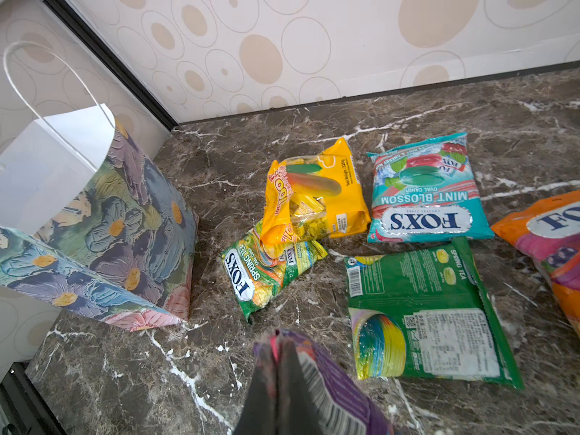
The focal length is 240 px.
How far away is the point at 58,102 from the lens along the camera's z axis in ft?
1.91

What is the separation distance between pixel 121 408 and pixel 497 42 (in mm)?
815

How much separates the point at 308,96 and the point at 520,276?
0.50 m

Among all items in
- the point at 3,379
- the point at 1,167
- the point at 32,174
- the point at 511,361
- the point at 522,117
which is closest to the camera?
the point at 511,361

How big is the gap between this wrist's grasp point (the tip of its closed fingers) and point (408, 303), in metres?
0.23

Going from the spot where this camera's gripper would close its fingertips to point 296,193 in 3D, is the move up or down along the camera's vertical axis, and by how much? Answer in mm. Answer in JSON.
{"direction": "up", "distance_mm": 81}

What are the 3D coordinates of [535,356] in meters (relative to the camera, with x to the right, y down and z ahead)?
(0.231, 0.122, 0.243)

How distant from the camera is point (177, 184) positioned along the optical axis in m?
0.62

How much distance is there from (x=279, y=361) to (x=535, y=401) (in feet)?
0.95

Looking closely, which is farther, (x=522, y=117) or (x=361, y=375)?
(x=522, y=117)

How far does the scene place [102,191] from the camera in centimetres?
24.6

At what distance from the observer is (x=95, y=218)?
0.24 meters

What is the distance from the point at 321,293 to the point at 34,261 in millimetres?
341

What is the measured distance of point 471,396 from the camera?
9.68 inches

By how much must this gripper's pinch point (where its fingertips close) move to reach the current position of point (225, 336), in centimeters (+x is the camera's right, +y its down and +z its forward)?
(-9.5, 12.2, 27.9)

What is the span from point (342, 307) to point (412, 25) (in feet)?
1.44

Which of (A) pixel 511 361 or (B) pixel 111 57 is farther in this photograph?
(B) pixel 111 57

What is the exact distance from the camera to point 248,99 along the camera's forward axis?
0.65m

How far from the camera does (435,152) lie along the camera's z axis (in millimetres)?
340

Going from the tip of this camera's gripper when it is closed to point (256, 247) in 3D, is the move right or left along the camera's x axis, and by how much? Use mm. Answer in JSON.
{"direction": "left", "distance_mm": 48}

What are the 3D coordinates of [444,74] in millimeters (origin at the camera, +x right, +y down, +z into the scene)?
(279, -245, 456)

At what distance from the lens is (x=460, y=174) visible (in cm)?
31.7

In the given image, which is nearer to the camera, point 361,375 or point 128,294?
point 361,375

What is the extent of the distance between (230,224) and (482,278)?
392 mm

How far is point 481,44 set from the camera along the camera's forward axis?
0.41 meters

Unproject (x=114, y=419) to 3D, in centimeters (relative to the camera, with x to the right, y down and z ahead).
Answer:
(-28.5, 30.7, 38.1)

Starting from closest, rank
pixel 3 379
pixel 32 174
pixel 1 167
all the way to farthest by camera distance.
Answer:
pixel 1 167 → pixel 32 174 → pixel 3 379
